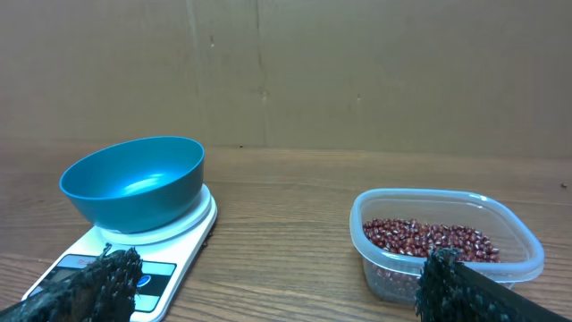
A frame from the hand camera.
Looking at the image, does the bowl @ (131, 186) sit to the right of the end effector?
no
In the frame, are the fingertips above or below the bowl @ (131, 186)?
below
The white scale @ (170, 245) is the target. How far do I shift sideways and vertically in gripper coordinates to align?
left by 14 cm; down by 16 cm
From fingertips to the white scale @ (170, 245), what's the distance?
29 cm
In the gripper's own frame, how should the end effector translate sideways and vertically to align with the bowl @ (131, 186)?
left by 23 cm; down by 14 cm
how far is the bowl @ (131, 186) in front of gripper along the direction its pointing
30 cm
